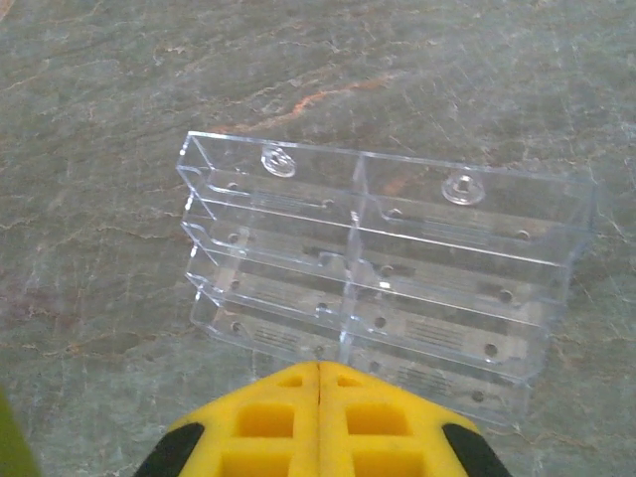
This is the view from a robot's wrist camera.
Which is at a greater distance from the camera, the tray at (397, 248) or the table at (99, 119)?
table

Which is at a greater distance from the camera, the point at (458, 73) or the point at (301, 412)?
point at (458, 73)

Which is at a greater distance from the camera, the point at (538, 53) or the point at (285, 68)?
point at (285, 68)

